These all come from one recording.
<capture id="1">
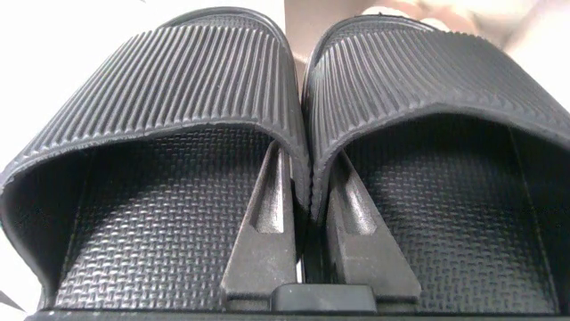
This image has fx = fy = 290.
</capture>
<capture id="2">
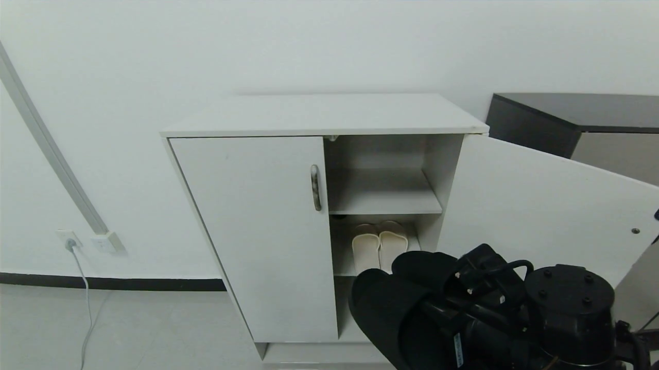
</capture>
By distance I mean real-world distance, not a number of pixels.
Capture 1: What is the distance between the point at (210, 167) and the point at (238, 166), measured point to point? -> About 0.6 in
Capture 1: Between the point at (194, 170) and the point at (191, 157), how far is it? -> About 0.4 in
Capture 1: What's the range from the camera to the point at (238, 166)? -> About 5.9 in
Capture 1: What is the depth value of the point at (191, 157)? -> About 6.3 in
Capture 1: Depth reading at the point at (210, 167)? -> About 6.1 in
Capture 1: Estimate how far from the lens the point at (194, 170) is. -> About 6.0 in
